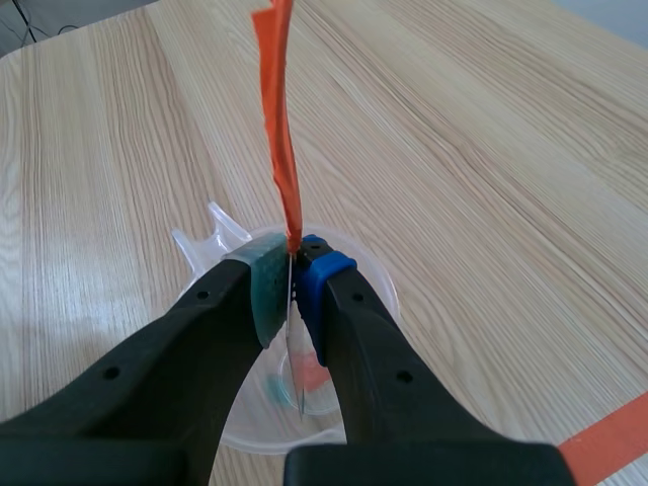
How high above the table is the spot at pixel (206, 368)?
Its height is 157 millimetres.
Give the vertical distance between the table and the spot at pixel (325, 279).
Its height is 150 millimetres.
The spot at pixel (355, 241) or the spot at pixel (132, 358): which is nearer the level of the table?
The spot at pixel (355, 241) is lower.
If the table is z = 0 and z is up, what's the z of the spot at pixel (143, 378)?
Its height is 176 millimetres.
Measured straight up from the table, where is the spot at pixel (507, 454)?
It's 183 millimetres up.
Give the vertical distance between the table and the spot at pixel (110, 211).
It's 0 millimetres up.
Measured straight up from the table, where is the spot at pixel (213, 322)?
Its height is 161 millimetres.
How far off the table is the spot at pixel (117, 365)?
It's 175 millimetres up.
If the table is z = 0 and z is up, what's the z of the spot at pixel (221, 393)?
It's 146 millimetres up.
